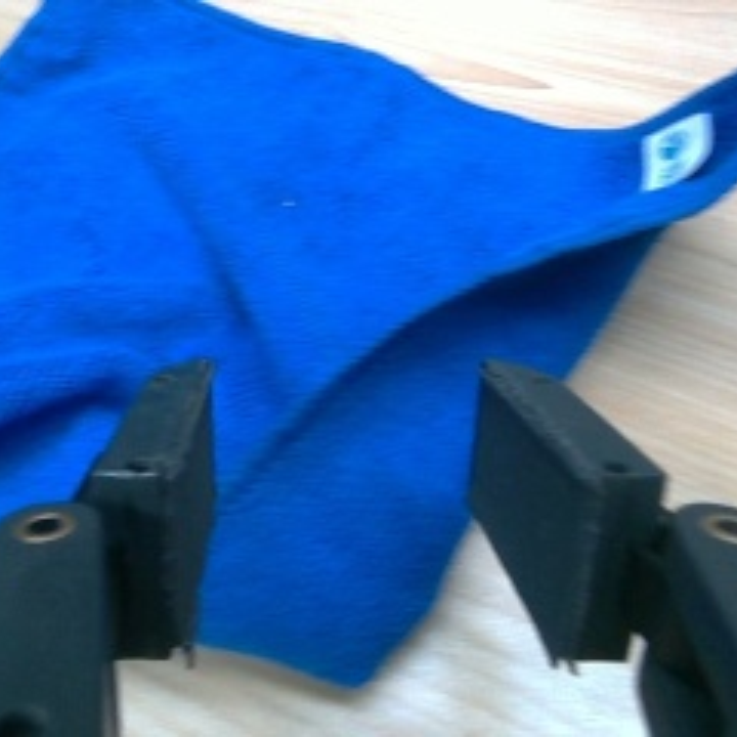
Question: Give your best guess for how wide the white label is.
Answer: Approximately 1.9 cm.

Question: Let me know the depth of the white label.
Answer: Approximately 18.3 cm.

